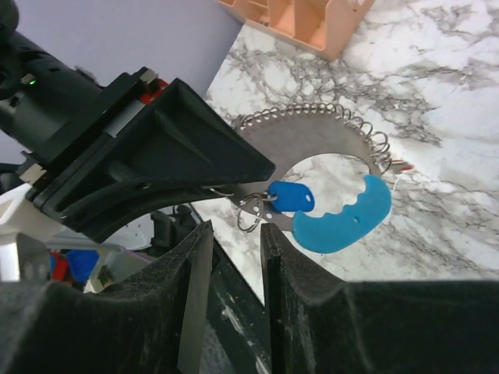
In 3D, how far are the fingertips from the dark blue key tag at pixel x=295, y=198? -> About 6.5cm.
